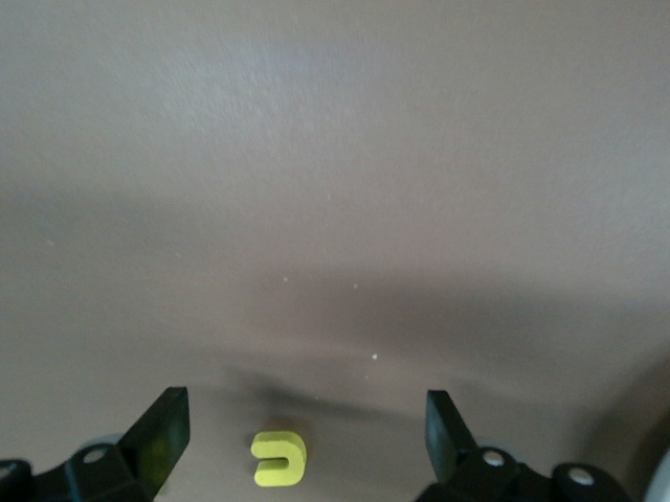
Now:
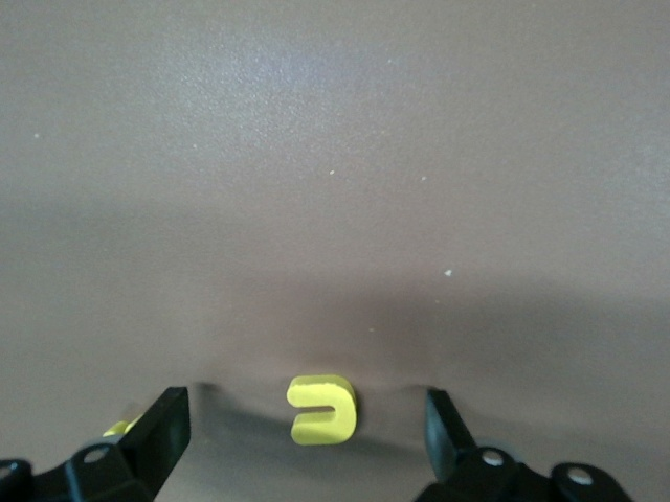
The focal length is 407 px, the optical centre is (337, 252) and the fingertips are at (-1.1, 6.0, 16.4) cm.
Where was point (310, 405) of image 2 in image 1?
[269, 456]
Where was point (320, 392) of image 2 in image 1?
[277, 447]
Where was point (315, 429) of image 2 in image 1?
[273, 474]
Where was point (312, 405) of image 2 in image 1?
[270, 456]
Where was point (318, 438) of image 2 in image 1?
[275, 481]
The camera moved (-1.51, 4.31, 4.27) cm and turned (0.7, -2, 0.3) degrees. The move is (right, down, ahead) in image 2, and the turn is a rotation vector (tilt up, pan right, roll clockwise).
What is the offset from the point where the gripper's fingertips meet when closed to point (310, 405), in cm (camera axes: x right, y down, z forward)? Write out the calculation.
In image 1: (269, 456)
Lens distortion: small
Corrected for the turn = (269, 456) rotated by (-0.7, 2, -0.3) degrees = (284, 462)
Disparity in y = 462 - 405 = 57 px
Pixels from centre = 462 - 252 = 210 px
Depth = (focal length · move down - pixels from centre · move ahead) / disparity = (407 · 4.31 - 210 · 4.27) / 57 = (1754.17 - 896.7) / 57 = 857.47 / 57 = 15.0 cm
Right of the camera = (x - centre x) · depth / focal length = (310 - 337) · 15.0 / 407 = -1.0 cm
Down from the camera = (y - centre y) · depth / focal length = (405 - 252) · 15.0 / 407 = 5.6 cm
Offset = (right, down, depth) - fingertips = (-1.0, 5.6, 15.0) - (-1.1, 6.0, 16.4) = (0.1, -0.4, -1.4) cm
Between the fingers? yes
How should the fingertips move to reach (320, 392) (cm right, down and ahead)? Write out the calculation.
In image 1: (277, 447)
Lens distortion: small
Corrected for the turn = (277, 447) rotated by (-0.7, 2, -0.3) degrees = (292, 453)
Disparity in y = 453 - 392 = 61 px
Pixels from centre = 453 - 252 = 201 px
Depth = (focal length · move down - pixels from centre · move ahead) / disparity = (407 · 4.31 - 201 · 4.27) / 61 = (1754.17 - 858.27) / 61 = 895.9 / 61 = 14.7 cm
Right of the camera = (x - centre x) · depth / focal length = (320 - 337) · 14.7 / 407 = -0.6 cm
Down from the camera = (y - centre y) · depth / focal length = (392 - 252) · 14.7 / 407 = 5.1 cm
Offset = (right, down, depth) - fingertips = (-0.6, 5.1, 14.7) - (-1.1, 6.0, 16.4) = (0.5, -0.9, -1.7) cm
Between the fingers? maybe
